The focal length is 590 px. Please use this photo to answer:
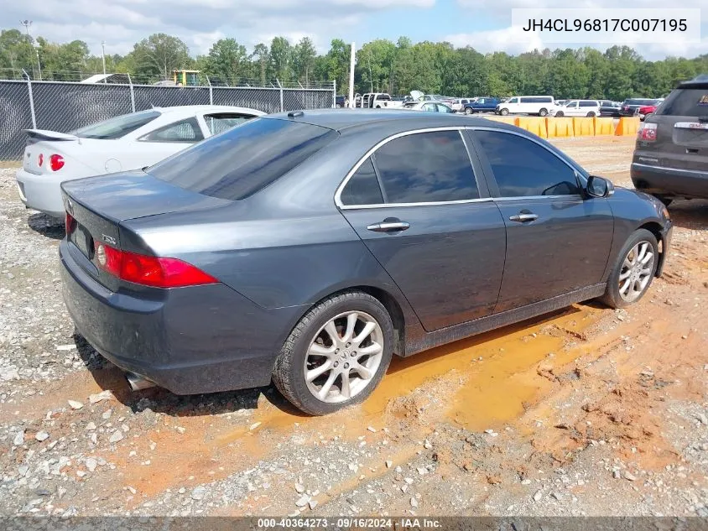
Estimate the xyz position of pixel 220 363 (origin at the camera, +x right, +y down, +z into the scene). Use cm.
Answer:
(-67, 49, 297)

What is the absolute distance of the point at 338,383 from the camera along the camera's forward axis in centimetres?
349

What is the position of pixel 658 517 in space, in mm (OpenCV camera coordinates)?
(1398, 1154, 2728)

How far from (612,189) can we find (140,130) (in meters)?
5.49

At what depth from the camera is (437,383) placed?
3887 millimetres

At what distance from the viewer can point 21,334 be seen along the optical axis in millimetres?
4307

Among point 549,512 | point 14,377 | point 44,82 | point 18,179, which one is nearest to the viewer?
point 549,512

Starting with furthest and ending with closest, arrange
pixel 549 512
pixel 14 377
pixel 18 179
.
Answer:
pixel 18 179 → pixel 14 377 → pixel 549 512

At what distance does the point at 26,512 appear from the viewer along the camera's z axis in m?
2.61

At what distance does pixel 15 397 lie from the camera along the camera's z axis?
3538 mm

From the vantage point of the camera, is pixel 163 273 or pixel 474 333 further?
pixel 474 333

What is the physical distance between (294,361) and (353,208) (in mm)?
895

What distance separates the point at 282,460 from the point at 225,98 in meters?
15.1

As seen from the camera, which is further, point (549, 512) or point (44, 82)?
point (44, 82)

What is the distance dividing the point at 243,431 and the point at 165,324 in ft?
2.83

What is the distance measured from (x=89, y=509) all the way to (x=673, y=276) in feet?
19.0

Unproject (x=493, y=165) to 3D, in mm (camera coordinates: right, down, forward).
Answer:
(937, -670, 3989)

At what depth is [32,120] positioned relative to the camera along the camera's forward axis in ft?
45.4

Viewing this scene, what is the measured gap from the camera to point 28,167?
22.8 feet

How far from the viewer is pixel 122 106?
49.3ft

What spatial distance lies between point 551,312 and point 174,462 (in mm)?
3491

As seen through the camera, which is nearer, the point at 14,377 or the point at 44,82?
the point at 14,377

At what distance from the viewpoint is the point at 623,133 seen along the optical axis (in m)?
27.9
